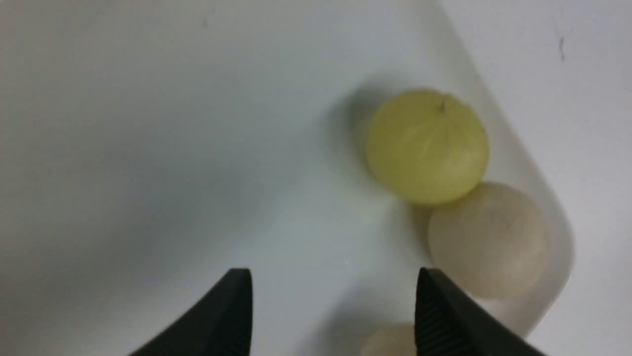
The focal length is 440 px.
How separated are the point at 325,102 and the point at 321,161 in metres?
0.029

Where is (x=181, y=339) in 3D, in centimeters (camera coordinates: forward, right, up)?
(8.1, -2.5, -2.8)

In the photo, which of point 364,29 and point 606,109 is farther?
point 606,109

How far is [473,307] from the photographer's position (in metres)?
0.094

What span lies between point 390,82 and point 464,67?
57 millimetres

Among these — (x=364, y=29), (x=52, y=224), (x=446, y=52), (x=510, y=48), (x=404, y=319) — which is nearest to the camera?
(x=52, y=224)

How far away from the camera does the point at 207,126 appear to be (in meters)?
0.184

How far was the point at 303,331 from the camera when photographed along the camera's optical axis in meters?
0.183

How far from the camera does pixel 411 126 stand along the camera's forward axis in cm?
18.1

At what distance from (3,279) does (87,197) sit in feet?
0.120

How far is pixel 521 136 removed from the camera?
10.30 inches

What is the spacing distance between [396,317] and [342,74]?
0.116 m

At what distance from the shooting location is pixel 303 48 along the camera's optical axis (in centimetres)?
21.0

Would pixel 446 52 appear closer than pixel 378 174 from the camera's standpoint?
No

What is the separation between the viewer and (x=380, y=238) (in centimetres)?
20.6

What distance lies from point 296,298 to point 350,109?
92 millimetres

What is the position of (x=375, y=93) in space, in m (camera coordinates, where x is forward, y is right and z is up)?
(0.221, 0.028, 0.045)

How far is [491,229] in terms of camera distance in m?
0.184

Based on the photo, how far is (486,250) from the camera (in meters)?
0.184

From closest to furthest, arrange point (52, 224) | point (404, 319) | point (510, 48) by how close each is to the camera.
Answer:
point (52, 224)
point (404, 319)
point (510, 48)

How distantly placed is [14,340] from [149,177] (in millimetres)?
69

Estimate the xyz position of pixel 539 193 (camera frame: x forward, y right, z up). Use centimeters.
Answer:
(25.8, 12.7, -0.6)

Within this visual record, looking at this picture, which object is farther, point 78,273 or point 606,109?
point 606,109
